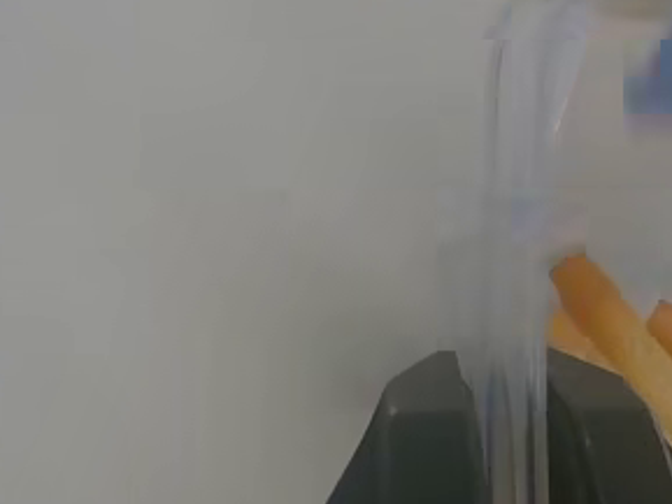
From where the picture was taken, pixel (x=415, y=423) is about 7.3 centimetres away.
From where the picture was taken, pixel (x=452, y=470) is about 6.8 centimetres away.
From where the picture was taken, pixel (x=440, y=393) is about 7.7 centimetres away.
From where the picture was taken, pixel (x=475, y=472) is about 6.7 centimetres away.
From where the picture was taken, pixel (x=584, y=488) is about 6.8 centimetres away.
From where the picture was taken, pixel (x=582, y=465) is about 6.9 centimetres away.
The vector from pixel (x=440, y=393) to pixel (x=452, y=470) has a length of 1.0 centimetres.
